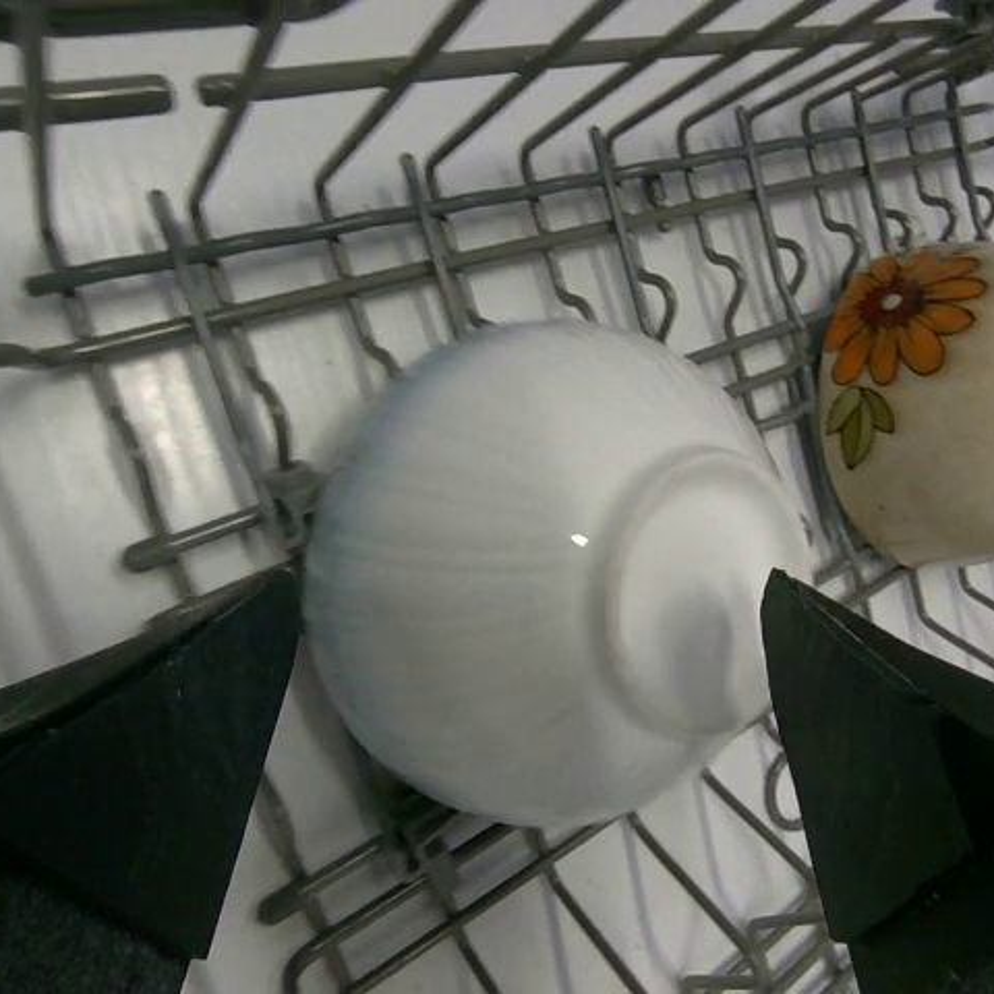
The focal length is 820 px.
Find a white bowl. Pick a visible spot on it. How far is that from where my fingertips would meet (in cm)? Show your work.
Where the fingertips would meet: pixel (524, 593), depth ≈ 14.9 cm
White bowl: pixel (553, 527), depth ≈ 13.6 cm
Forward = object depth - fingertip depth = 13.6 - 14.9 = -1.3 cm
Right of the fingertips ≈ 0.5 cm
Down from the fingertips ≈ -1.3 cm
Distance = sqrt(forward^2 + right^2 + down^2) = sqrt((-1.3)^2 + 0.5^2 + (-1.3)^2) = 1.9 cm
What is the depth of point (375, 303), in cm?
20.2
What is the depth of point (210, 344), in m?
0.178
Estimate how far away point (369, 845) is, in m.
0.195
